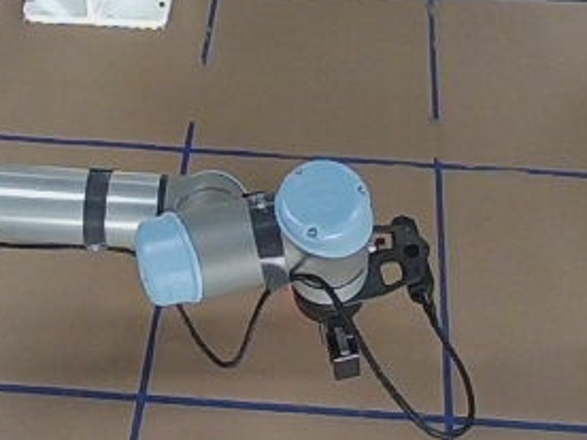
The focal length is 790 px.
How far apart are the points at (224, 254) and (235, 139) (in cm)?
65.5
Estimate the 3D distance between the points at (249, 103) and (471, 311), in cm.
49.6
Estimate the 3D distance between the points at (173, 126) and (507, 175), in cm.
54.0
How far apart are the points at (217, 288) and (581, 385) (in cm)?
62.2
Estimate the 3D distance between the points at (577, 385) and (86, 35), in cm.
98.5
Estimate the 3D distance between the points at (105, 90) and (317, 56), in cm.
37.1
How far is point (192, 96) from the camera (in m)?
1.323
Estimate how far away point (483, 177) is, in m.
1.230
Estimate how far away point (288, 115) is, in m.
1.298
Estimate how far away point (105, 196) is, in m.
0.741
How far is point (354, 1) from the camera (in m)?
1.459
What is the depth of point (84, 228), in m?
0.743
